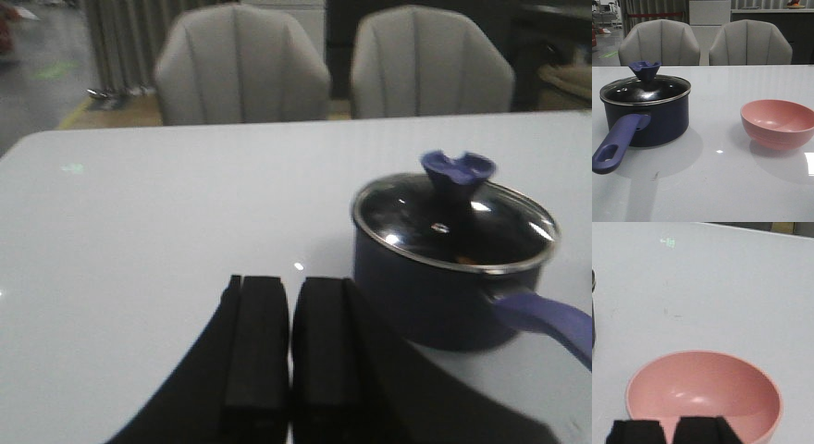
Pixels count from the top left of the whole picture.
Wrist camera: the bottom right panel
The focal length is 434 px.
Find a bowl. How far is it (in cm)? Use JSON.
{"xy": [705, 396], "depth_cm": 43.7}
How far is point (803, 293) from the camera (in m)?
0.665
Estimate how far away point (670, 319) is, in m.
0.596
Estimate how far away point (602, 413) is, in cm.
44.0
